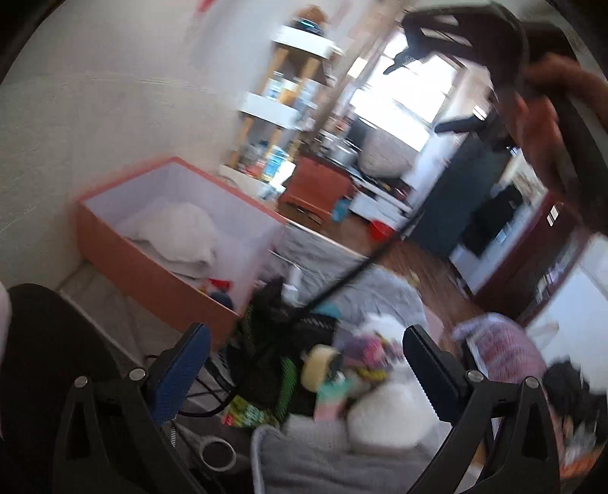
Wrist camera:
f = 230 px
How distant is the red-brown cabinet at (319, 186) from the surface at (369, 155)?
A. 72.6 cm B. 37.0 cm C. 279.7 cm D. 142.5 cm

A

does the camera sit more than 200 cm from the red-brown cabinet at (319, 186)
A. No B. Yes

A

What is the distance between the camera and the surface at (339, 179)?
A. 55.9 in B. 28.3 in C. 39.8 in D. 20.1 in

A

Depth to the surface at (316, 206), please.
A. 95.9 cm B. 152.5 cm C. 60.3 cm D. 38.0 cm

B

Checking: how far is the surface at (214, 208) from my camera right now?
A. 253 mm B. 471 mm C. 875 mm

B

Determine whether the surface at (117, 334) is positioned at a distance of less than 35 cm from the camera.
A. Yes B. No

A

